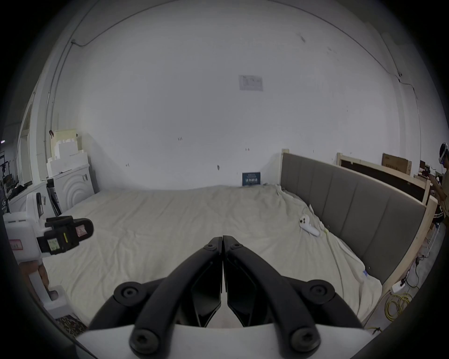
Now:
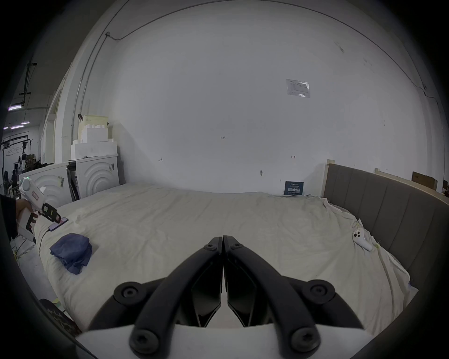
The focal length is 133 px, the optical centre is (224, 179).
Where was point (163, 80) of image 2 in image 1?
[124, 88]
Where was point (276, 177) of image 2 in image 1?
[232, 169]
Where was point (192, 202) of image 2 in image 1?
[157, 202]
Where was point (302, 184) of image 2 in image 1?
[258, 174]
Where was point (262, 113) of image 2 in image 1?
[214, 112]
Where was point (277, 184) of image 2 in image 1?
[234, 176]
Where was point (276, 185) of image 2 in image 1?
[234, 177]
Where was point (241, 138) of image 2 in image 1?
[197, 137]
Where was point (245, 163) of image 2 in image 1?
[202, 160]
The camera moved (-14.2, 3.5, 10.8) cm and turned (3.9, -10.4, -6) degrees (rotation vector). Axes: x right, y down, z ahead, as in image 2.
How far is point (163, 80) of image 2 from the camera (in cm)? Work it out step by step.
Match in image 1: (124, 88)
Lens distortion: too large to triangulate
Estimated depth ≈ 104.3 cm
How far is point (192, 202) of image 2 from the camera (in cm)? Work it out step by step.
Match in image 1: (157, 202)
Lens distortion: too large to triangulate
Estimated depth ≈ 87.6 cm
